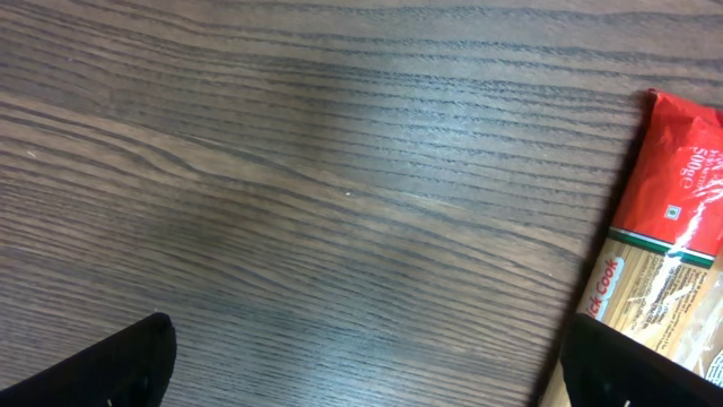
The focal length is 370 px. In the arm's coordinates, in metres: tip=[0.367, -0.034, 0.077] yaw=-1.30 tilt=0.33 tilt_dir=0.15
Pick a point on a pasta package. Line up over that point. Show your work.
Pasta package: pixel (653, 292)
Spot straight below the gripper: (354, 250)
Error right in the image ≈ 0.137 m
Error up in the image ≈ -0.013 m
Image right, in the arm's axes = (cos(yaw), sin(yaw)) = (cos(-1.30), sin(-1.30)) = (0.267, -0.964)
Image up, in the arm's axes = (-sin(yaw), cos(yaw)) = (0.964, 0.267)
Move = error right × image right + error up × image up = 0.137 × (0.267, -0.964) + (-0.013) × (0.964, 0.267) = (0.024, -0.136) m
Goal = tip + move = (0.367, -0.034) + (0.024, -0.136) = (0.391, -0.170) m
Length of the move = √(0.024² + (-0.136)²) = 0.138 m
Already lined up (within 0.02 m)? 0.138 ≥ 0.02, so no
